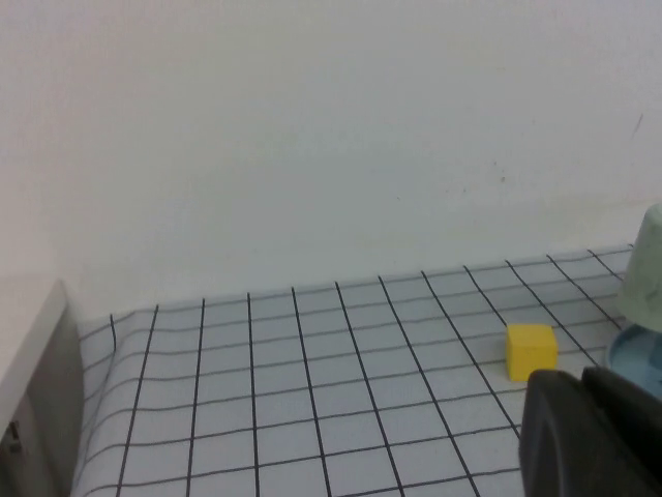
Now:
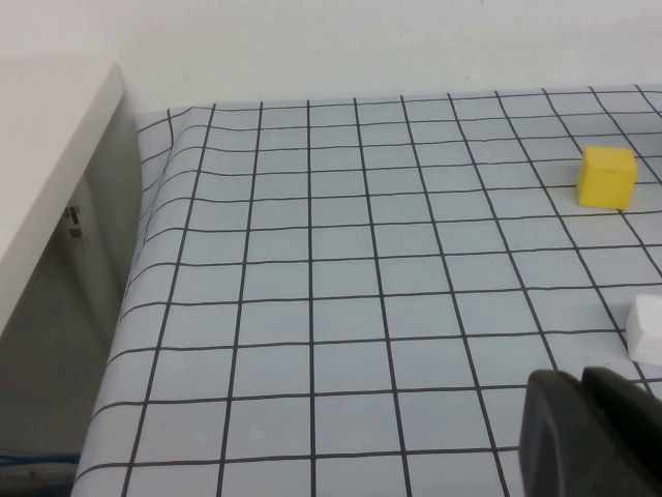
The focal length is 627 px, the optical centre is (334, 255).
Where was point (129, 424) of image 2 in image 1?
out of view
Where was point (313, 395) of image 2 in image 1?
out of view
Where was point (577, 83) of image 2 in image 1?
[495, 257]
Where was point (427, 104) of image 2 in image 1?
[361, 288]
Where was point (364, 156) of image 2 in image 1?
[305, 346]
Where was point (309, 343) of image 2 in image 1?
out of view
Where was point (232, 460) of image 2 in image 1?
out of view
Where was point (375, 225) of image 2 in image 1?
[320, 419]
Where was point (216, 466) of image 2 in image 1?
out of view
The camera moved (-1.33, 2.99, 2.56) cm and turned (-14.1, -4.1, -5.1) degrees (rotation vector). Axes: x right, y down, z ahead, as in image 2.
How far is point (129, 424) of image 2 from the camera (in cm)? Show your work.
In image 1: out of view, so can't triangulate
Estimated depth ≈ 36.7 cm
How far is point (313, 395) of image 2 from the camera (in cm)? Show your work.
In image 1: out of view, so can't triangulate
Estimated depth ≈ 38.0 cm
